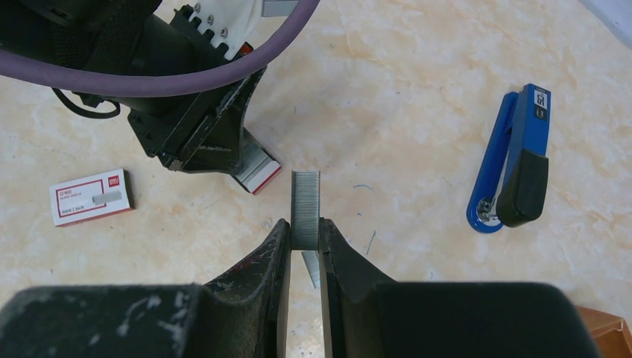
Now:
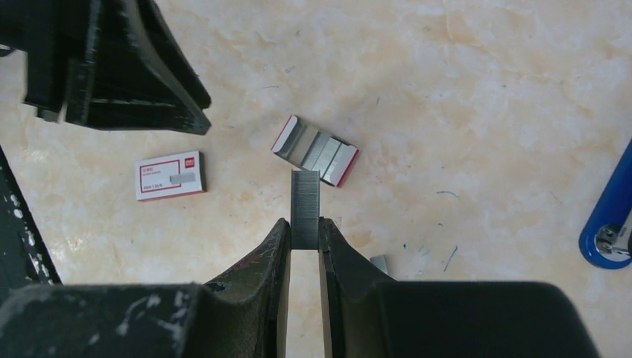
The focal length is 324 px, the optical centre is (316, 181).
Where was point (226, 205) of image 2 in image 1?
[157, 220]
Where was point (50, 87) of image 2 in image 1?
moved
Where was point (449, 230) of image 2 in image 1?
[366, 218]
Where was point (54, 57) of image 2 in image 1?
moved
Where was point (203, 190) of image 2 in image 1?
[131, 208]
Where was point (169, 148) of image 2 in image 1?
[89, 169]
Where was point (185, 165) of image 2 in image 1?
[109, 184]
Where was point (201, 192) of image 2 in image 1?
[129, 210]
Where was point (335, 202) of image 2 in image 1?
[264, 205]
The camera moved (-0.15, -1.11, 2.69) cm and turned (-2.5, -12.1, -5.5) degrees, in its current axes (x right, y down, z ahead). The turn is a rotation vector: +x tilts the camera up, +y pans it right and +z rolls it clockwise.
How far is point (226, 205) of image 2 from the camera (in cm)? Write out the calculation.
Same point in image 1: (157, 220)
Lens distortion: small
Corrected for the turn = (157, 220) rotated by (2.5, 12.1, 5.5) degrees = (233, 192)
Shift in y = 192 − 205 = -13 px
Pixels from centre = 192 − 181 = 11 px
Depth = (focal length × move down − pixels from centre × move ahead) ÷ shift = (324 × (-1.11) − 11 × 2.69) ÷ (-13) = (-359.64 − 29.59) ÷ (-13) = -389.23 ÷ (-13) = 29.9 cm
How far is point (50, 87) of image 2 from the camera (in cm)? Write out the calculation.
Same point in image 1: it moved, so can't triangulate
Depth ≈ 16.8 cm
